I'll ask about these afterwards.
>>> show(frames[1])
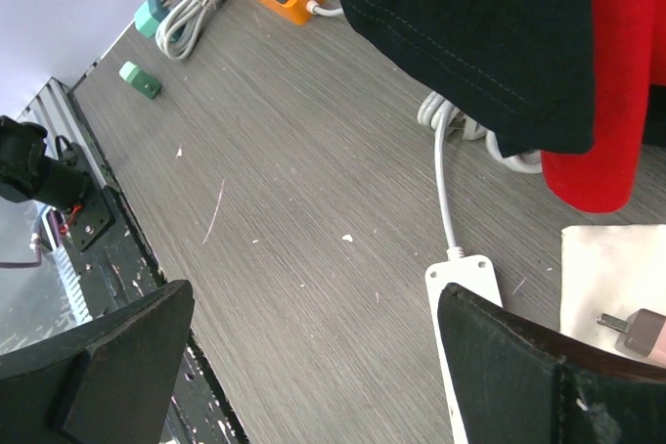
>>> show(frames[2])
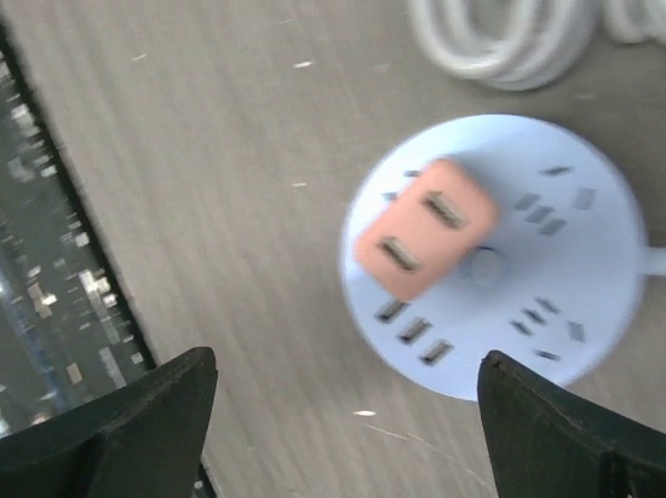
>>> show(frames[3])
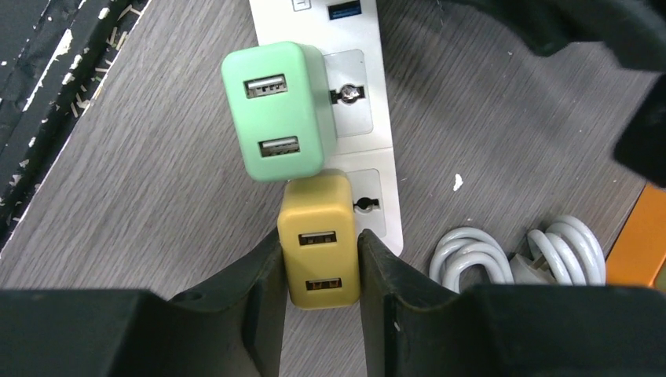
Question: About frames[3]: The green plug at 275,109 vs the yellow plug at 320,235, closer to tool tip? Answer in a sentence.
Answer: The yellow plug is the closer one.

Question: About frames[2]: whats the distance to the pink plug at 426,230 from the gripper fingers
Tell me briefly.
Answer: 1.7 in in a straight line.

